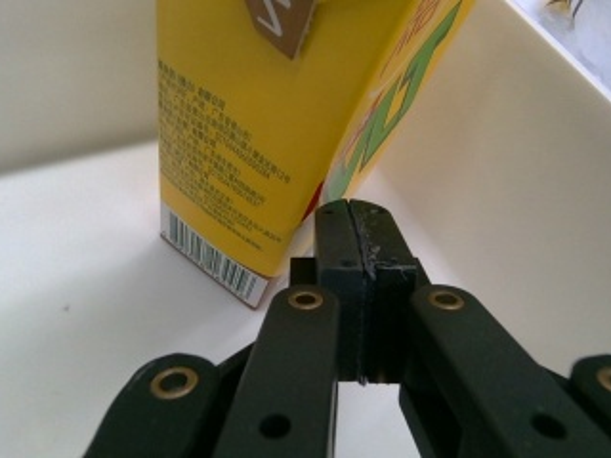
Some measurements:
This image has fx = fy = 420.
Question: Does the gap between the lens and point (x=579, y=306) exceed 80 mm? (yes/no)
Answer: yes

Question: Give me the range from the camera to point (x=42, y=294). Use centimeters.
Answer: Roughly 12.0 cm.

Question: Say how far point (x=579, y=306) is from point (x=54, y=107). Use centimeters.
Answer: The distance is about 17.2 cm.

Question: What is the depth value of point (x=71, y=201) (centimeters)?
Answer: That's 13.6 cm.

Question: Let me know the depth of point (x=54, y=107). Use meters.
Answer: It's 0.127 m away.

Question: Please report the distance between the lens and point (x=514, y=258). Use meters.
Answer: About 0.137 m.

